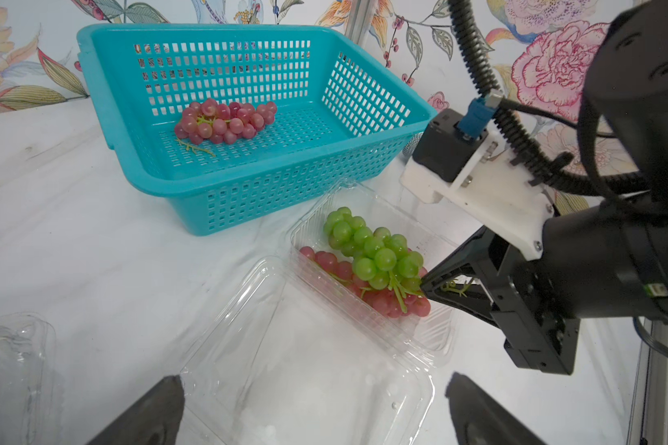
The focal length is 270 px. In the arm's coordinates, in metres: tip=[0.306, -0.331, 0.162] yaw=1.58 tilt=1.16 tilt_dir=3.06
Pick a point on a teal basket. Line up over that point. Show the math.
Teal basket: pixel (268, 198)
Spot straight below the gripper: (275, 437)
Offset right in the picture ≈ -0.030 m
Offset up in the picture ≈ 0.192 m
Picture right, in the arm's axes = (cos(yaw), sin(yaw)) = (cos(1.58), sin(1.58)) = (-0.009, 1.000)
Picture up, in the arm's axes = (-sin(yaw), cos(yaw)) = (-1.000, -0.009)
Move = offset right × picture right + offset up × picture up = -0.030 × (-0.009, 1.000) + 0.192 × (-1.000, -0.009) = (-0.192, -0.032) m
Goal = tip + move = (0.306, -0.331) + (-0.192, -0.032) = (0.114, -0.363) m
Distance to move = √((-0.192)² + (-0.032)²) = 0.195 m
Already lined up (within 0.02 m)? 0.195 ≥ 0.02, so no
